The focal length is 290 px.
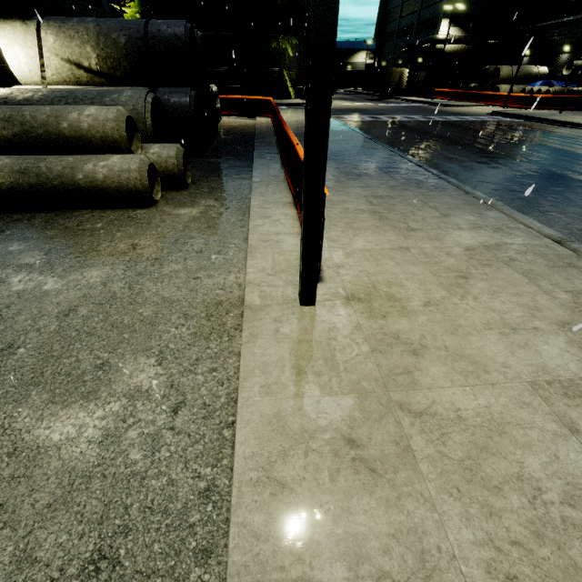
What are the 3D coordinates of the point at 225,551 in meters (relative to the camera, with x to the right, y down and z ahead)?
(-0.39, 1.54, 1.72)

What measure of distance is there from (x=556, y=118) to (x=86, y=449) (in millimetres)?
31111

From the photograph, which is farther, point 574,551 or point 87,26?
point 87,26

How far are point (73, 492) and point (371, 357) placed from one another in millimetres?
2470

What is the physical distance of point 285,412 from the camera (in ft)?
7.51

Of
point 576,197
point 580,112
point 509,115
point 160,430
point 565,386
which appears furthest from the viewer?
point 580,112

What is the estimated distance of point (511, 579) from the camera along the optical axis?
1.54 meters

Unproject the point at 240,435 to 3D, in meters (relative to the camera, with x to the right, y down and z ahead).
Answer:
(-0.37, 1.06, 2.14)

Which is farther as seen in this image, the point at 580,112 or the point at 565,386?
the point at 580,112

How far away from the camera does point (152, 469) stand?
6.81 ft

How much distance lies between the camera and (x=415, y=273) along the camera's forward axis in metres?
3.96

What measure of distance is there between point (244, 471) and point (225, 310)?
6.23ft

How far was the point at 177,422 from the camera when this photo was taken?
2363mm

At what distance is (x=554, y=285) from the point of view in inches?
148

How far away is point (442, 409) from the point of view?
232 centimetres

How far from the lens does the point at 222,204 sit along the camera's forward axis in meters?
6.44

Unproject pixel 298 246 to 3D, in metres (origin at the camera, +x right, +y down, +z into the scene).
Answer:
(0.12, -0.69, 4.54)

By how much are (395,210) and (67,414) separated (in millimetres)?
5861

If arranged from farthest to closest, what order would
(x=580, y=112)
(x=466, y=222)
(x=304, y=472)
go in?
(x=580, y=112), (x=466, y=222), (x=304, y=472)

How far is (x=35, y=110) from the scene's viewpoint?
222 inches

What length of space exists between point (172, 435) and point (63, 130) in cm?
646

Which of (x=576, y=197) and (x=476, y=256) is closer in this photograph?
(x=476, y=256)

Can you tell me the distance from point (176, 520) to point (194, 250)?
12.0 feet
